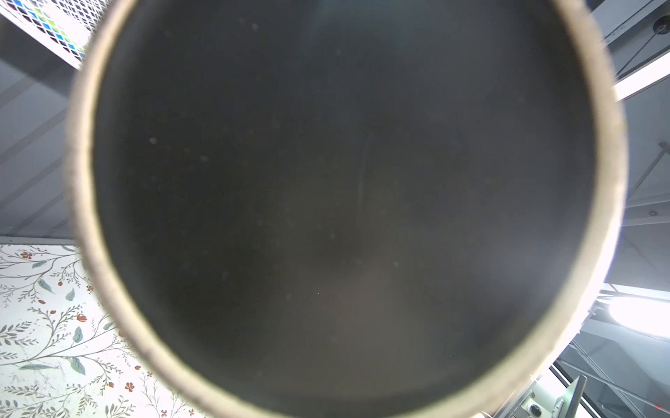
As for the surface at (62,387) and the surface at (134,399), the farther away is the surface at (134,399).
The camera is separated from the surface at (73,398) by 14.0 inches.
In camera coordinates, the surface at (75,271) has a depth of 19.3 inches.
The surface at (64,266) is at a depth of 18.9 inches.
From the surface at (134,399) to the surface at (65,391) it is 4.1 inches.
